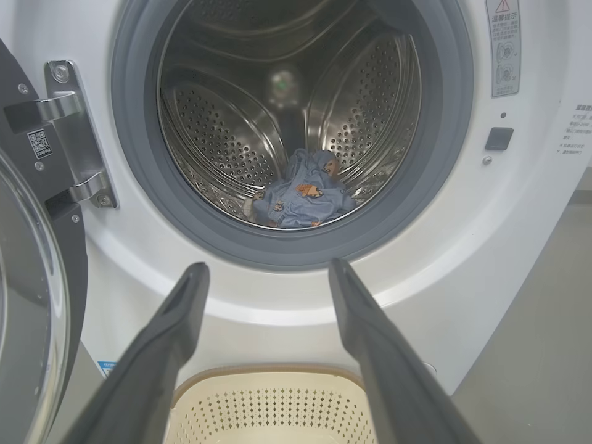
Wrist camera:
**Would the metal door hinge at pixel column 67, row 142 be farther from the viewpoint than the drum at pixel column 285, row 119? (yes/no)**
no

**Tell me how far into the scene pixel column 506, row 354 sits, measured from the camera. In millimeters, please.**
about 622 mm

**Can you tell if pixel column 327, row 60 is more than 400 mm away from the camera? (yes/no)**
yes

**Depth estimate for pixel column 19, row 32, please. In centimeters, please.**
about 20.2 cm

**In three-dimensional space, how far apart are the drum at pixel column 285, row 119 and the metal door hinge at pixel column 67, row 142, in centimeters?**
about 41.5 cm

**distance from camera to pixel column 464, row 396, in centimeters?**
about 54.4 cm

